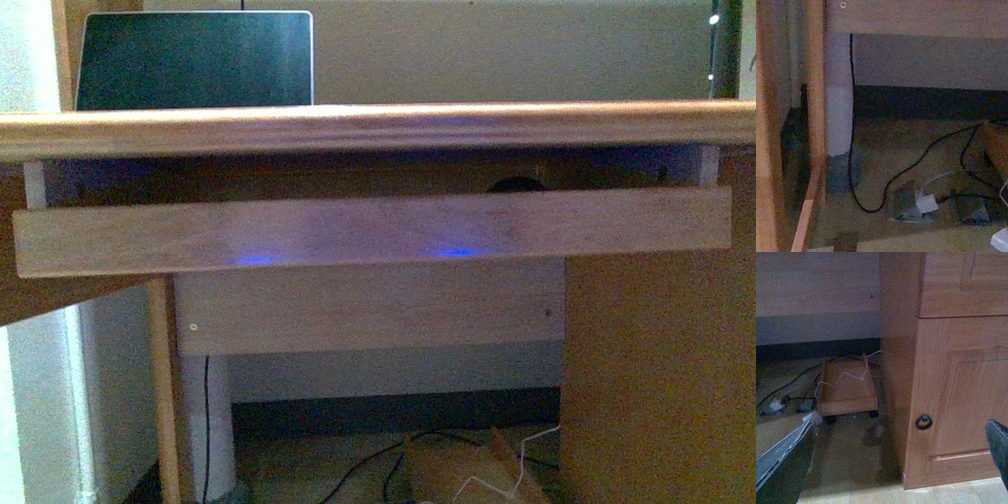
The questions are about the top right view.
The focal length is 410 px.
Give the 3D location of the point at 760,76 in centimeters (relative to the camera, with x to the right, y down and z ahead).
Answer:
(-10.2, -4.1, 33.9)

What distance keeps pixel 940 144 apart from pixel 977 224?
0.378 m

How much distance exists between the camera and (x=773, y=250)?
1.408 ft

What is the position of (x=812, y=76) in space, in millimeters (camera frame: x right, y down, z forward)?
(-135, -94, 793)

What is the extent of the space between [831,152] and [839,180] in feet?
0.257

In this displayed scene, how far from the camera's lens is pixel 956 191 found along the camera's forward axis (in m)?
1.068

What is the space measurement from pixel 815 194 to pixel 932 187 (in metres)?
0.357

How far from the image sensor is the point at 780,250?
0.441 m

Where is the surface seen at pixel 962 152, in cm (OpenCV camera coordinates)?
(23.9, 8.2, 122.5)

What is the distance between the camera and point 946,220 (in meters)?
0.958

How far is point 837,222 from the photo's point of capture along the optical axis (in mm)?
924

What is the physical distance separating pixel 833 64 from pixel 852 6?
0.469 ft

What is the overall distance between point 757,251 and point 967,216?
647 millimetres

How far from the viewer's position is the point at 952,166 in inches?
46.13

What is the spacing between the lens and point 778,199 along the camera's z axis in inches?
16.38

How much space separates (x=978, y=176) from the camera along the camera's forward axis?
114.1 cm

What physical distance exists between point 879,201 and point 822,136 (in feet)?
0.852

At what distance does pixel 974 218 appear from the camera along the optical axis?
0.965 metres
